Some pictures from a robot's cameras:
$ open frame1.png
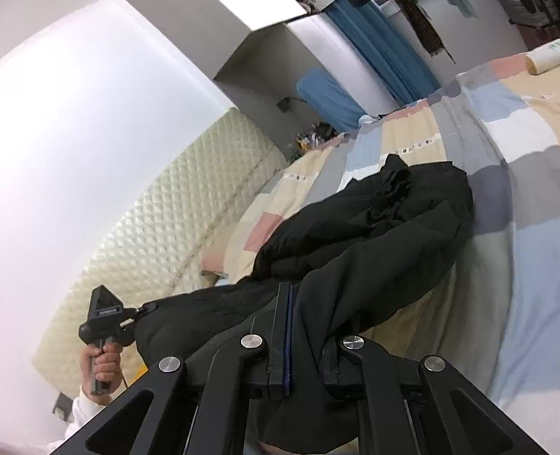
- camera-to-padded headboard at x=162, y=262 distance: 1.1 metres.
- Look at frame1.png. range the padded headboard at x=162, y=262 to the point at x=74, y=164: 0.7 metres.
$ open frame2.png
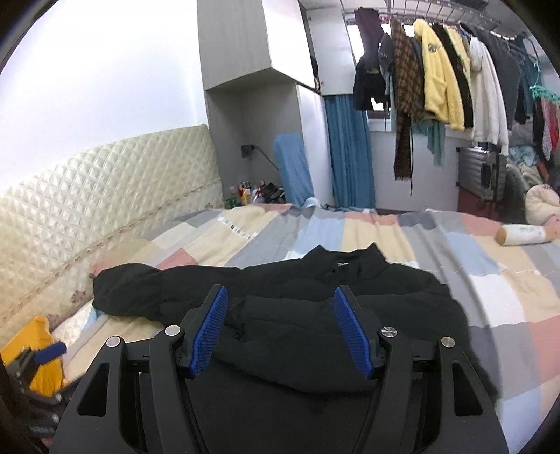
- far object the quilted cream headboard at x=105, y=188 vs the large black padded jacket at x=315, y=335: The quilted cream headboard.
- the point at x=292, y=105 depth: 1.2 metres.
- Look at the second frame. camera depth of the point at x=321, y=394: 0.2 metres.
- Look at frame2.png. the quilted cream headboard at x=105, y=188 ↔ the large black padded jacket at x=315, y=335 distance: 0.8 metres.
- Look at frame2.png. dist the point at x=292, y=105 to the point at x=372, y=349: 1.4 metres.
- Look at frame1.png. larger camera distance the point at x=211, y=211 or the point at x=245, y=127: The point at x=245, y=127.
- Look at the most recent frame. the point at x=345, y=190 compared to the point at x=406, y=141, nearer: The point at x=406, y=141.
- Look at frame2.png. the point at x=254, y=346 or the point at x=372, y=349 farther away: The point at x=254, y=346.
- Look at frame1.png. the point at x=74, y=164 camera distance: 1.0 metres.
